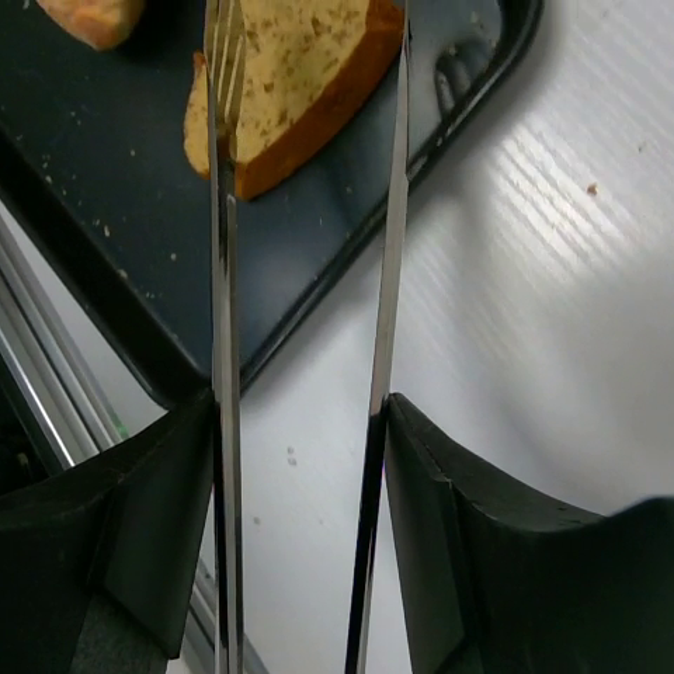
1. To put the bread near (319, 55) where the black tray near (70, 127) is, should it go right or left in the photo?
left
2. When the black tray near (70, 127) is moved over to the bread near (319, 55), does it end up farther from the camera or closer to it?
closer
